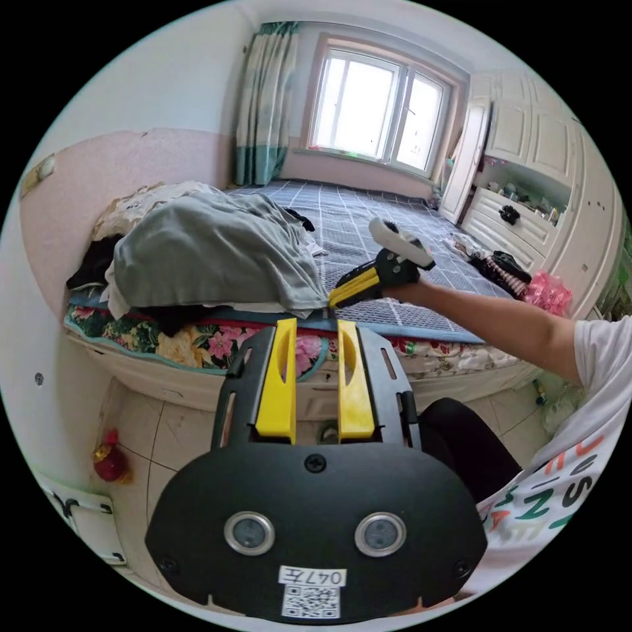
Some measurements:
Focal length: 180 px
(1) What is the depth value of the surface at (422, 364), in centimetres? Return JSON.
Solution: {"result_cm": 44.8}
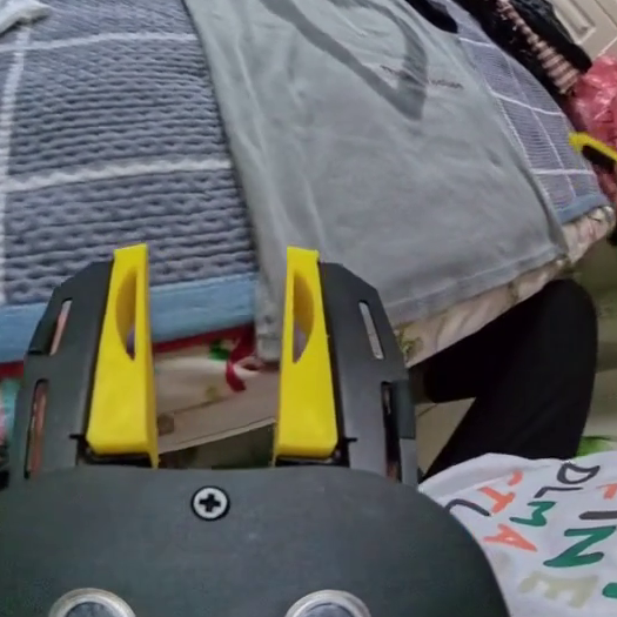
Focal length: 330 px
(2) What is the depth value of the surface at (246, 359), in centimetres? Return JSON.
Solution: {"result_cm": 25.9}
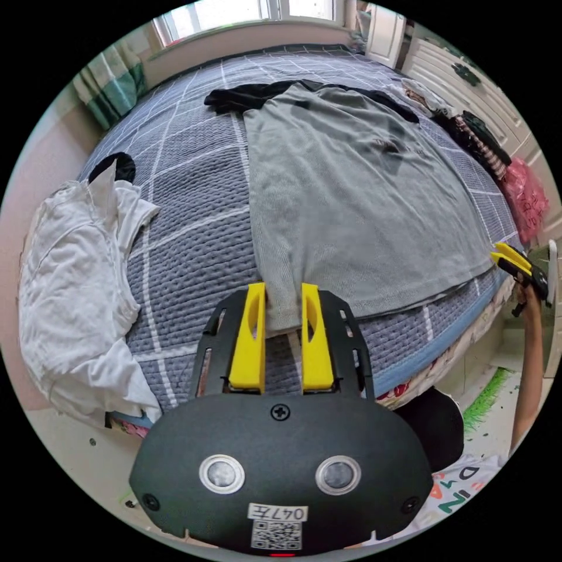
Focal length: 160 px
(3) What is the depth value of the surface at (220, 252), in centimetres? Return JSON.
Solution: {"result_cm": 22.9}
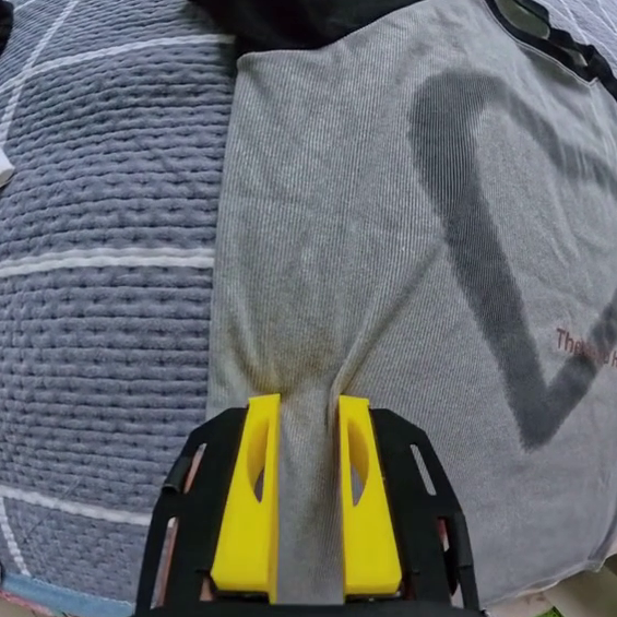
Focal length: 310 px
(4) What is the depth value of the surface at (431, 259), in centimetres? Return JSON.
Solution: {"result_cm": 21.3}
